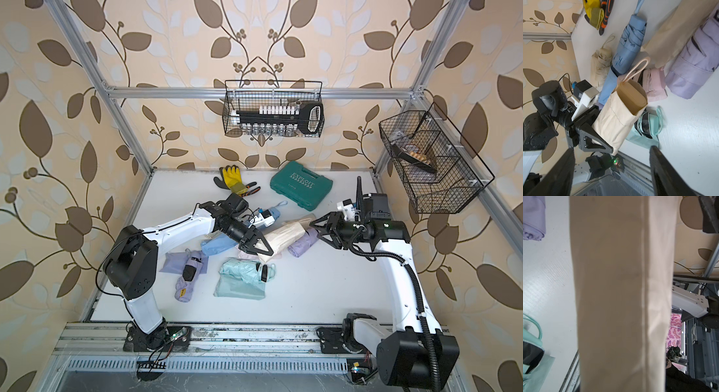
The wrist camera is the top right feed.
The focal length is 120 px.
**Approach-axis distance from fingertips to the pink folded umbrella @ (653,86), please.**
about 0.221 m

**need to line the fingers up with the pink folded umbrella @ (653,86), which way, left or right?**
right

